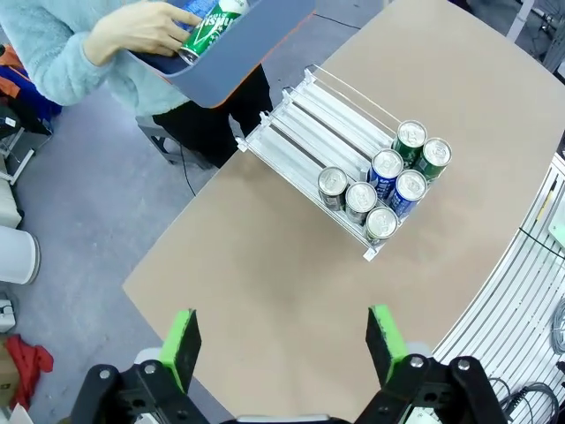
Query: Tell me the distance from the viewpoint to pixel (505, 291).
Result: Depth: 0.65 m.
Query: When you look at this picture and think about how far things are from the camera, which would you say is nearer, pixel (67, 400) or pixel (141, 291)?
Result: Pixel (141, 291) is in front.
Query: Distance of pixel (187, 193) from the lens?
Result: 1.69 m, roughly.
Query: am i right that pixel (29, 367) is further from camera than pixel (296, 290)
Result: Yes
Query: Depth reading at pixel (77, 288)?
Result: Close to 1.65 m.
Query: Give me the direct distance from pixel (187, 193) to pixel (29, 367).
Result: roughly 1.74 m
